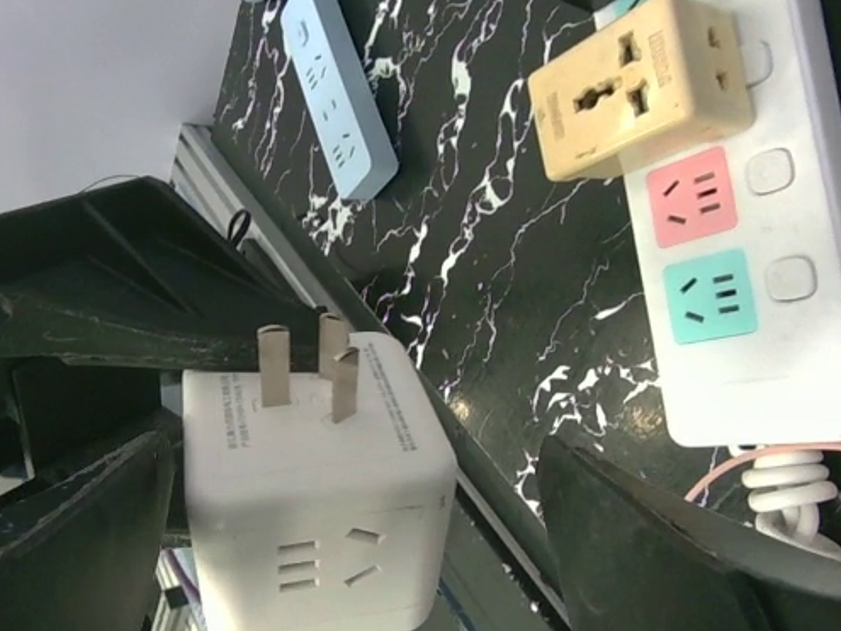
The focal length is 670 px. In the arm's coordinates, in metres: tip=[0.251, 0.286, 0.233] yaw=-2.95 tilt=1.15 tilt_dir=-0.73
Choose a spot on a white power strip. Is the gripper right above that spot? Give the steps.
White power strip: pixel (768, 318)
Going straight down, the gripper lands at: (353, 439)
Gap right in the image ≈ 0.009 m
Gap up in the image ≈ 0.026 m
Image right, in the arm's axes = (cos(yaw), sin(yaw)) = (cos(-2.95), sin(-2.95)) = (-0.982, -0.190)
Image up, in the arm's axes = (-sin(yaw), cos(yaw)) = (0.190, -0.982)
Move = gap right · image right + gap up · image up = 0.009 · (-0.982, -0.190) + 0.026 · (0.190, -0.982) = (-0.004, -0.027) m
Target = tip + move = (0.251, 0.286) + (-0.004, -0.027) = (0.247, 0.259) m
Distance to move = √((-0.004)² + (-0.027)²) = 0.027 m
Lined up (within 0.02 m)? 0.027 ≥ 0.02, so no
